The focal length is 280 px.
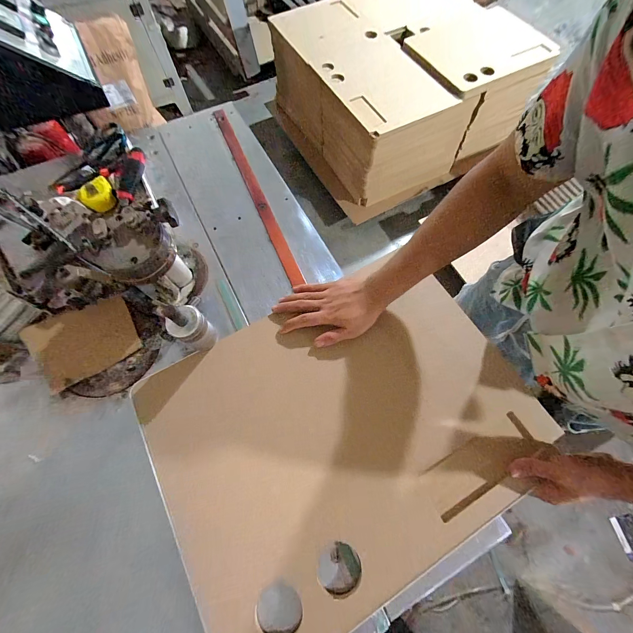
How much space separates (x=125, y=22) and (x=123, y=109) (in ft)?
1.088

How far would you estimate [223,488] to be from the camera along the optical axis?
1.419 feet

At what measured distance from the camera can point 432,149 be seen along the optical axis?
141.7cm

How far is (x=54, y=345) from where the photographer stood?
506 mm

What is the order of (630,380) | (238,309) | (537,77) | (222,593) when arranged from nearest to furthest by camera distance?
1. (630,380)
2. (222,593)
3. (238,309)
4. (537,77)

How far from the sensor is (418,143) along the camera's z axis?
1343mm

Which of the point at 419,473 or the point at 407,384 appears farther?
the point at 407,384

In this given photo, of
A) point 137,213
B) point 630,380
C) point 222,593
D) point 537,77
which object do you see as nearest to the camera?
point 630,380

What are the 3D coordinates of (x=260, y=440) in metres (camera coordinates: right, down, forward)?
(-0.095, 0.209, 0.480)

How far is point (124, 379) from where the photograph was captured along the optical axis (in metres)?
0.513

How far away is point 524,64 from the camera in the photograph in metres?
1.262

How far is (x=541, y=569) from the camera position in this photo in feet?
3.414

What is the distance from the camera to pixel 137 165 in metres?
0.623

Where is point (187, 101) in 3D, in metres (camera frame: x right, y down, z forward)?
(-0.787, -1.309, 1.733)

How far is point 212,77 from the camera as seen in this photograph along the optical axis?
6.334 feet

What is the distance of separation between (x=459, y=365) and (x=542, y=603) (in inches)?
45.27

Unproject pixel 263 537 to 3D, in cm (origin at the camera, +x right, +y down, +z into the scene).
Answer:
(-7.8, 32.3, 41.6)

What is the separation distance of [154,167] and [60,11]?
1088 mm

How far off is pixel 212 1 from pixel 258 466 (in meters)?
2.238

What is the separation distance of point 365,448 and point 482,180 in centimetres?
43.9

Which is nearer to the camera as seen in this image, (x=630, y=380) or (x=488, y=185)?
(x=630, y=380)

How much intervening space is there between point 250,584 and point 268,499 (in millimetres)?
102

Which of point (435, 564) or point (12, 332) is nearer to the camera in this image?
point (435, 564)
